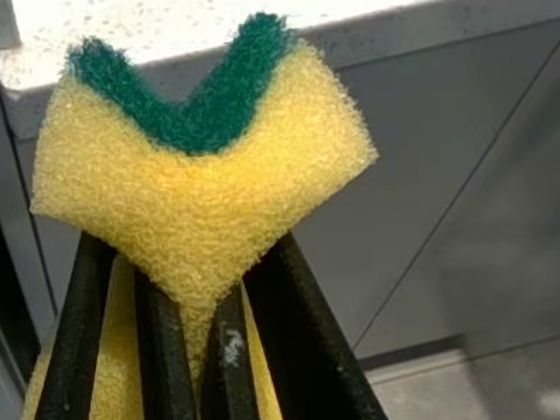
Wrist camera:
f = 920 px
<question>Check which of point (362, 60) and point (506, 198) is farther from the camera.</question>
<answer>point (506, 198)</answer>
<question>Checking: how far is point (536, 419) from point (362, 60) in mm? A rough figure will do.</question>
<answer>786</answer>
<question>Camera-wise, point (368, 231) or point (536, 419), which is closer?</question>
<answer>point (368, 231)</answer>
<question>i need the depth for point (381, 361)
In mm, please. A rough figure will do.</question>
<answer>1139</answer>
